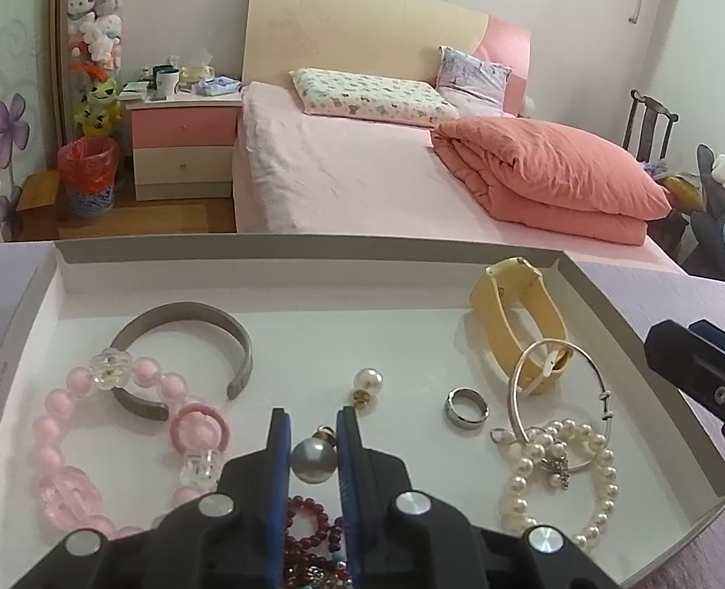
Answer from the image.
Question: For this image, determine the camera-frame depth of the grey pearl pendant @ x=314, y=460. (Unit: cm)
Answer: 11.6 centimeters.

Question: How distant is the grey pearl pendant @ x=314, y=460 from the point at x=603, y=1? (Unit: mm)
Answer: 3067 millimeters.

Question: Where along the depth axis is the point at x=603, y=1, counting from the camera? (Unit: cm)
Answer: 194.8 centimeters.

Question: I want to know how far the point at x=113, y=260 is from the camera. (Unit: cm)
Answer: 20.1 centimeters.

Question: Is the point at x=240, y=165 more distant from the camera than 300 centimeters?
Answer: Nope.

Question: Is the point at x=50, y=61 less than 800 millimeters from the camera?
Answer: Nope.

